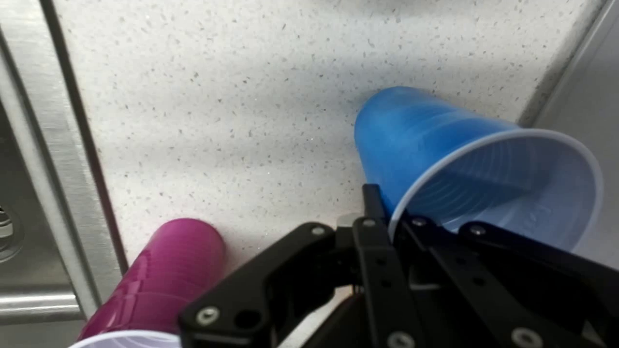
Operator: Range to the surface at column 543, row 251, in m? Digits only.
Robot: 0.110
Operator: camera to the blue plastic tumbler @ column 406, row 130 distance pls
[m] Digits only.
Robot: 0.166
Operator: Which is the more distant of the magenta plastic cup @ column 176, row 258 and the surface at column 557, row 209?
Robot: magenta plastic cup @ column 176, row 258
